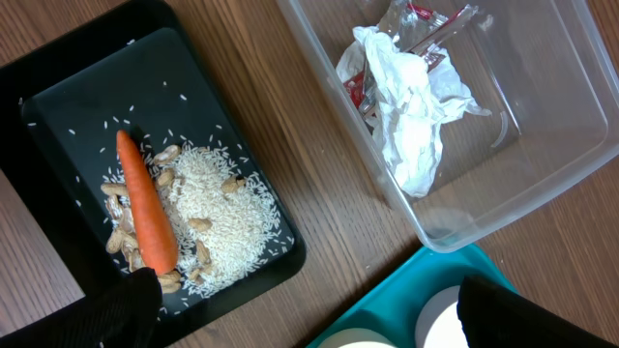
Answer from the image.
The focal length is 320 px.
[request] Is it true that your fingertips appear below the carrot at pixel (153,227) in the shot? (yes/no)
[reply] Yes.
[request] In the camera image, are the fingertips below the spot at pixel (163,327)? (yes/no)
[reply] No.
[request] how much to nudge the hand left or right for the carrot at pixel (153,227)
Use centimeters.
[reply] The side-to-side move that centers the gripper on the carrot at pixel (153,227) is 14.0 centimeters to the left.
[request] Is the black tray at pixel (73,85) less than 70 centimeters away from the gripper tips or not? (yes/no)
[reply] yes
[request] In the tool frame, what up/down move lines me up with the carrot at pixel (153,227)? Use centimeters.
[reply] The up/down offset of the carrot at pixel (153,227) from the tool axis, in the gripper's own frame, is 9.3 centimeters down.
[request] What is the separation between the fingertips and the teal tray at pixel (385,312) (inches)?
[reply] The straight-line distance between the gripper tips and the teal tray at pixel (385,312) is 10.6 inches.
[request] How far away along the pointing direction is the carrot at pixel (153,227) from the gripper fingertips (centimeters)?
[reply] The gripper's remaining advance to be level with the carrot at pixel (153,227) is 15.9 centimeters.
